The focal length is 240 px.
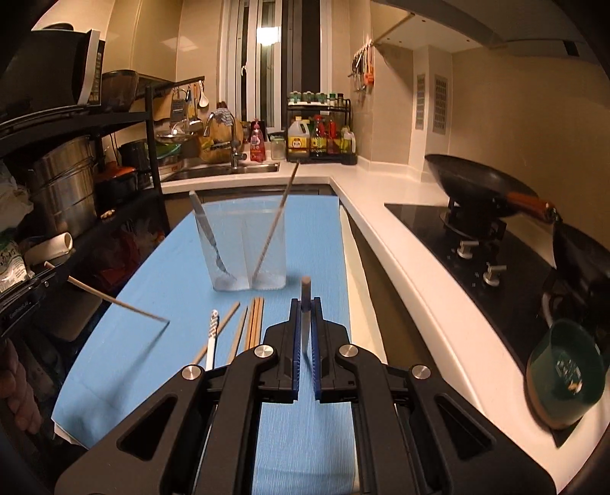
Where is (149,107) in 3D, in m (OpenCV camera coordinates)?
(-0.684, -0.624, 0.721)

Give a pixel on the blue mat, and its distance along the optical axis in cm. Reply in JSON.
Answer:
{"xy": [160, 289], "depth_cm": 40.6}

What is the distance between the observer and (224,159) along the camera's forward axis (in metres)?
1.371

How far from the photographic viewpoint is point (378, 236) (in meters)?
0.488

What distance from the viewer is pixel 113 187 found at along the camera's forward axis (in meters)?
0.669

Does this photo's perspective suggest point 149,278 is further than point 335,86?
No

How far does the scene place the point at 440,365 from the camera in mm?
237

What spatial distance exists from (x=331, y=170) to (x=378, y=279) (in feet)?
2.642

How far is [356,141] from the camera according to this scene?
125.1 centimetres

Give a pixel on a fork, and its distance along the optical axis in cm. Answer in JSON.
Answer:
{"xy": [208, 232], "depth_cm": 36.3}

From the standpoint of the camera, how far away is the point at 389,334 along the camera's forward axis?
1.072 feet

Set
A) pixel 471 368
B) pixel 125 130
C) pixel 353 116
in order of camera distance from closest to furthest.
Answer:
pixel 471 368
pixel 125 130
pixel 353 116

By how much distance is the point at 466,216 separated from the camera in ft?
1.636

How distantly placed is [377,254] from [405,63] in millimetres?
1056

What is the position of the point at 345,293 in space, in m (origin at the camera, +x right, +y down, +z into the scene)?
(0.074, 0.079, 0.413)

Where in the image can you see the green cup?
(564, 372)

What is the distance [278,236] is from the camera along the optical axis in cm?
38.1

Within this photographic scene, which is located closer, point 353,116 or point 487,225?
point 487,225

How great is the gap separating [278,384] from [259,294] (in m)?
0.352

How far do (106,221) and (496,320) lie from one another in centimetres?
105.6
